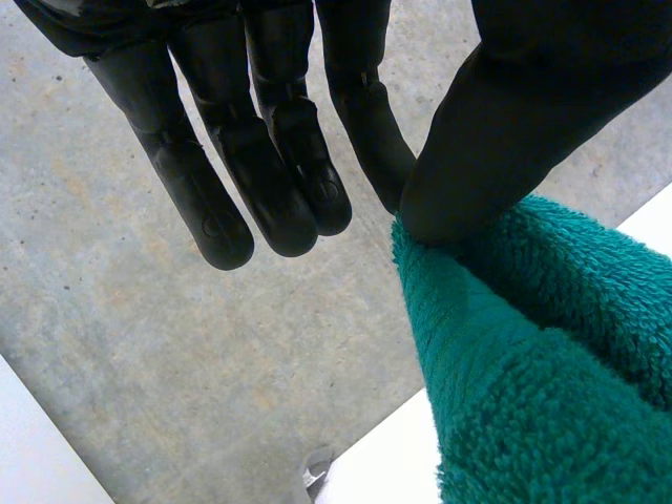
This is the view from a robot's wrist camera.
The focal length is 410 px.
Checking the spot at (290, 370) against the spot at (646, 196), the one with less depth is the spot at (290, 370).
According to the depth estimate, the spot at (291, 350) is sixty-seven centimetres from the camera.
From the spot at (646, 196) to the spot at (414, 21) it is fifty-five centimetres.
